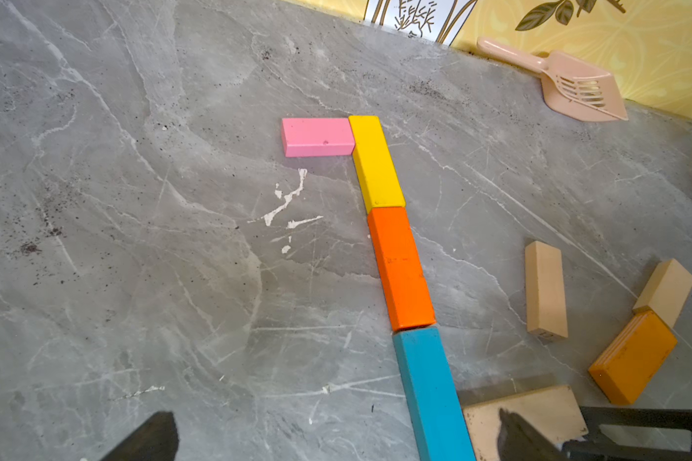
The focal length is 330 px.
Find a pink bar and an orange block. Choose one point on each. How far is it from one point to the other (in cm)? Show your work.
Pink bar: pixel (313, 137), depth ≈ 27.8 cm
Orange block: pixel (392, 236), depth ≈ 25.5 cm
Difference in the image plane ≈ 10.0 cm
Depth difference = 27.8 − 25.5 = 2.3 cm
Distance = √(difference in the image plane² + depth difference²) = √(10.0² + 2.3²) = 10.3 cm
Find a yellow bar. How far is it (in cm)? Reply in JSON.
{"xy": [382, 193], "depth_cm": 27.1}
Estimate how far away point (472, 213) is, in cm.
30.2
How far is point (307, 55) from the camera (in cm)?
34.3
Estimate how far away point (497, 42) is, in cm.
40.1
